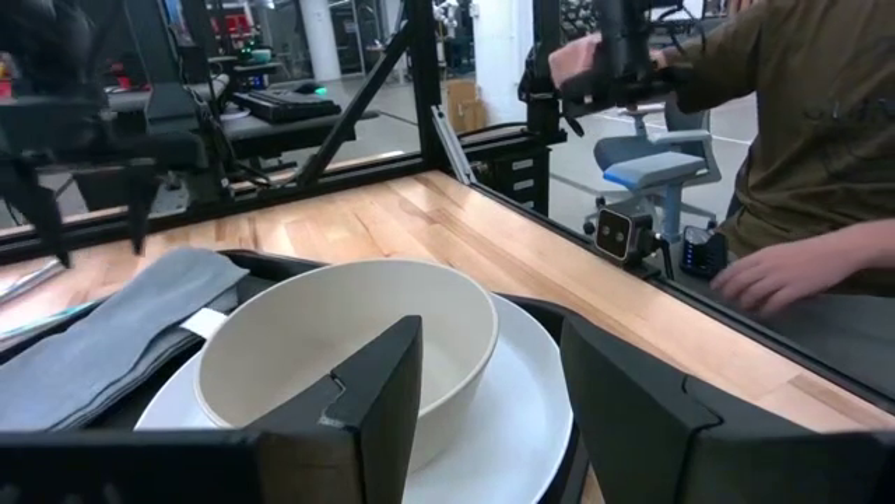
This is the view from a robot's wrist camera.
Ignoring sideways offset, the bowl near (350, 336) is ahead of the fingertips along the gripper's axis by 20 centimetres.
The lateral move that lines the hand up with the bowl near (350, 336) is 9 centimetres left.
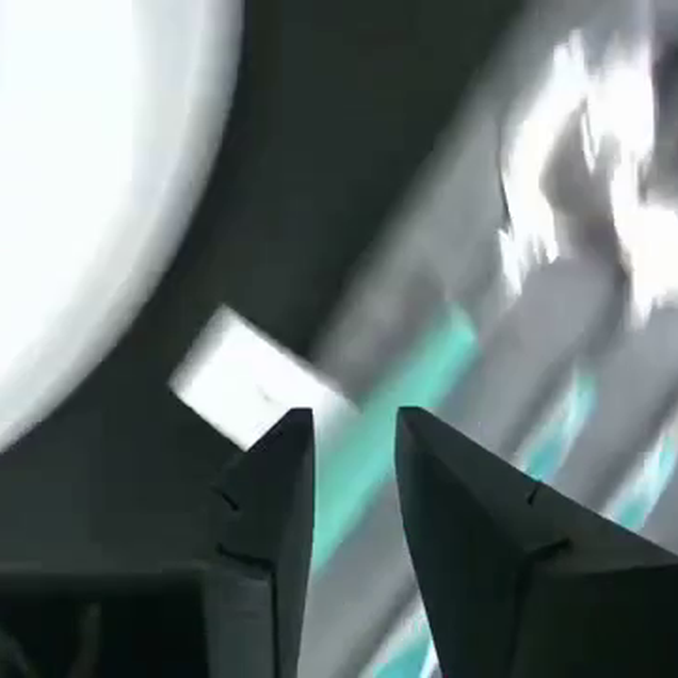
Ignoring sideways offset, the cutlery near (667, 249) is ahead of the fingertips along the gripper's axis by 6 centimetres.
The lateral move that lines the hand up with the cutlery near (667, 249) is 8 centimetres right.
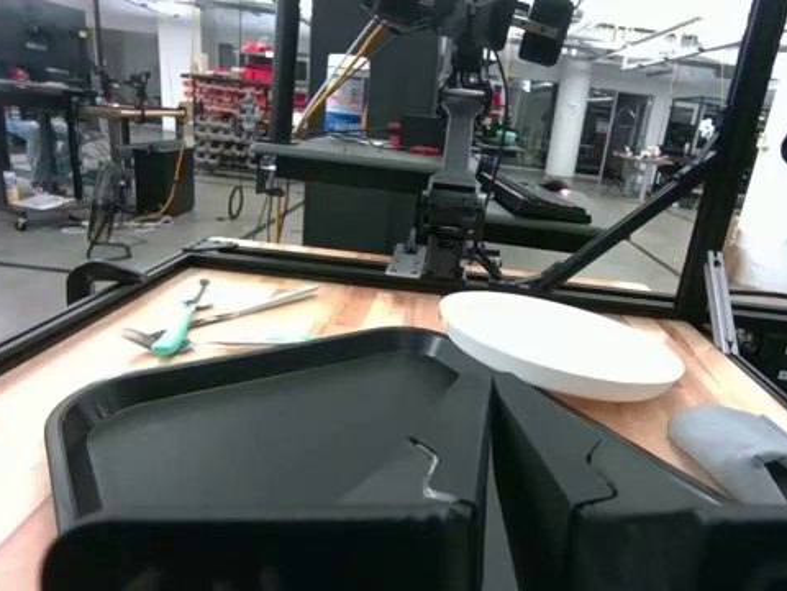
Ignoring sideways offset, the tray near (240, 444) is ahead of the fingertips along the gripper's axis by 24 centimetres.
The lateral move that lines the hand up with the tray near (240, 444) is 16 centimetres left.
